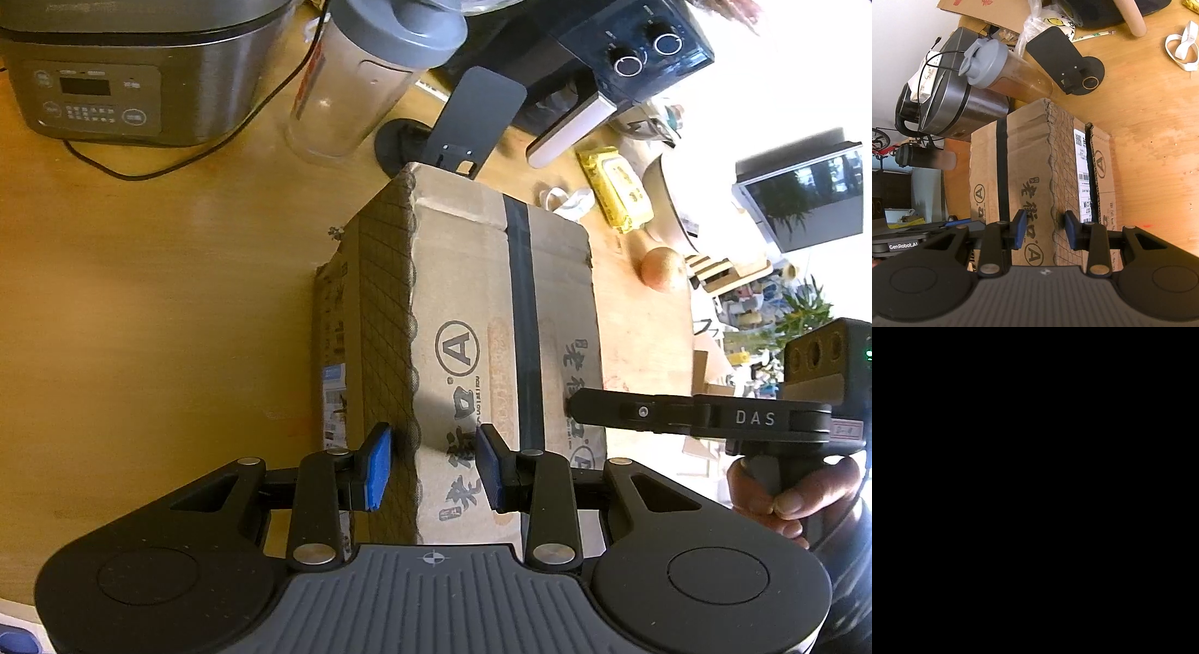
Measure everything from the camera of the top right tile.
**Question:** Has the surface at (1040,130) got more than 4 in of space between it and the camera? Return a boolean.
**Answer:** true

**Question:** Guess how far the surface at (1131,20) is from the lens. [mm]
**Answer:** 203 mm

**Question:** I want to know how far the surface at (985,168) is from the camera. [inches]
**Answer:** 8 in

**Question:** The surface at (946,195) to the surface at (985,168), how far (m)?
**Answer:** 0.59 m

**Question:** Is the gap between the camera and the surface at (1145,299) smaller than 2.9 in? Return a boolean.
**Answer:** true

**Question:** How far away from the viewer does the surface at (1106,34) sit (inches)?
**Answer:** 12 in

